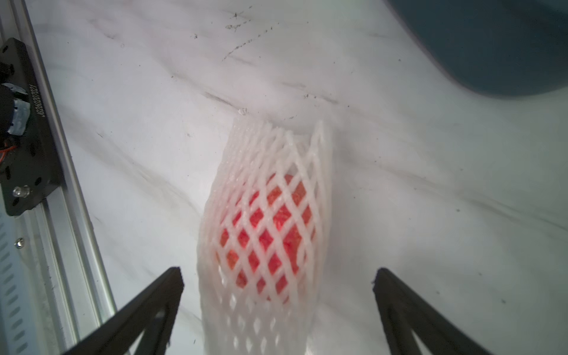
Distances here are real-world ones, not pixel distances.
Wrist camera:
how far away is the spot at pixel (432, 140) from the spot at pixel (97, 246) 28.1 centimeters
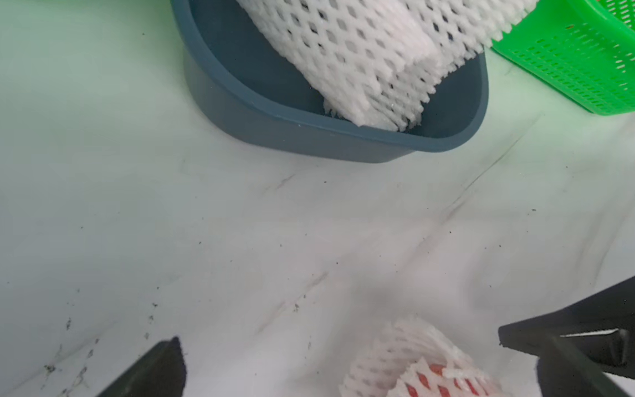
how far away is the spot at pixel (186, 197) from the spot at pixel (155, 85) 5.3 centimeters
